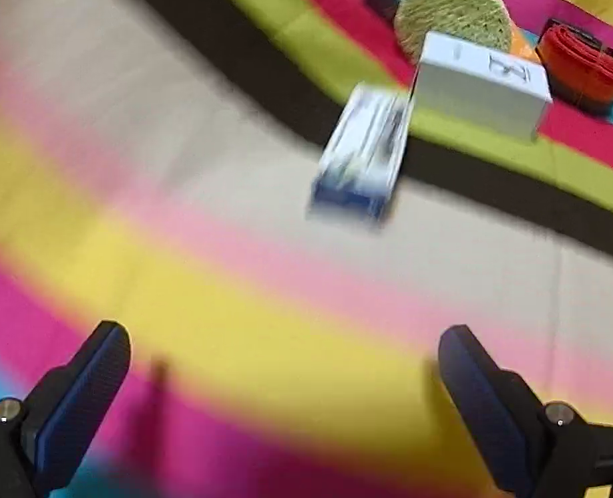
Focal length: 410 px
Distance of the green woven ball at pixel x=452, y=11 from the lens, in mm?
about 219 millimetres
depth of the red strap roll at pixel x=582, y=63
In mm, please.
about 230 millimetres
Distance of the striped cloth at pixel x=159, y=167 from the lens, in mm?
about 180 millimetres
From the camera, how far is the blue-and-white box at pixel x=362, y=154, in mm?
about 194 millimetres
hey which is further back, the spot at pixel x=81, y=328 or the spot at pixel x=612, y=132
the spot at pixel x=612, y=132
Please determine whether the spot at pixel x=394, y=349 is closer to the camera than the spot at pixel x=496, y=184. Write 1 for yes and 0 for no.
1
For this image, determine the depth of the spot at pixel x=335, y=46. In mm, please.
about 220 millimetres
